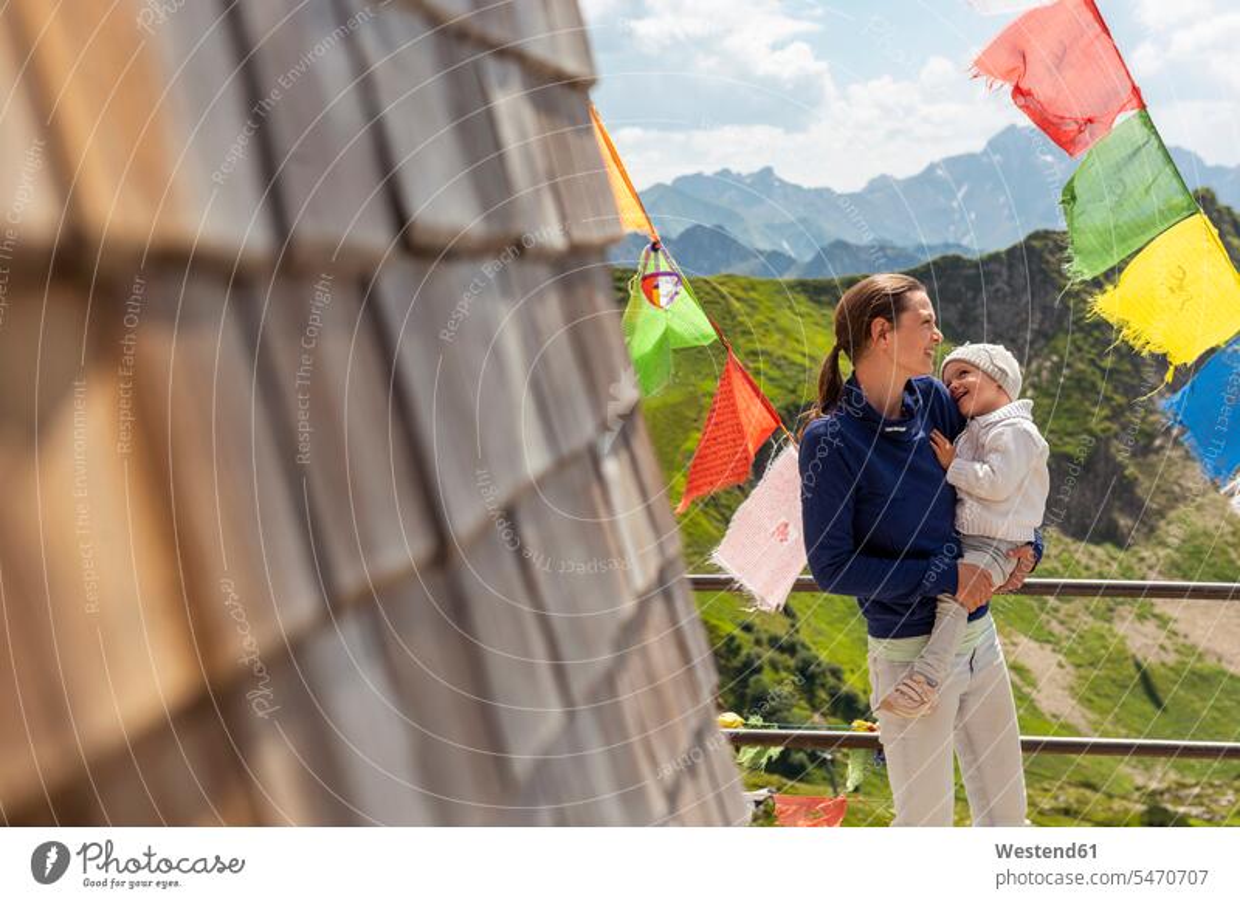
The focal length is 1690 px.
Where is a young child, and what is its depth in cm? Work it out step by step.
Pixel: (981, 499)
Edge pixels: (926, 713), (1009, 353)
Apparent size = √((1009 - 926)² + (713 - 353)²) = 369 px
Actual size ≈ 83.0 cm
Distance from the camera = focal length × actual size / apparent size = 1690 × 83.0 / 369 = 380.1 cm
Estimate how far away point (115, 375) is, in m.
2.46
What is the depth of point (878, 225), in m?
4.10
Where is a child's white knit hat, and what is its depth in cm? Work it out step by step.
Pixel: (989, 364)
Edge pixels: (957, 349), (1020, 380)
Apparent size = √((1020 - 957)² + (380 - 349)²) = 70 px
Actual size ≈ 16.2 cm
Distance from the camera = focal length × actual size / apparent size = 1690 × 16.2 / 70 = 391.1 cm
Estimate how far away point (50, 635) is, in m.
2.47
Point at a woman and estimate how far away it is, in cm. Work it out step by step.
Pixel: (907, 553)
Edge pixels: (851, 288), (977, 823)
Apparent size = √((977 - 851)² + (823 - 288)²) = 550 px
Actual size ≈ 122.2 cm
Distance from the camera = focal length × actual size / apparent size = 1690 × 122.2 / 550 = 375.5 cm
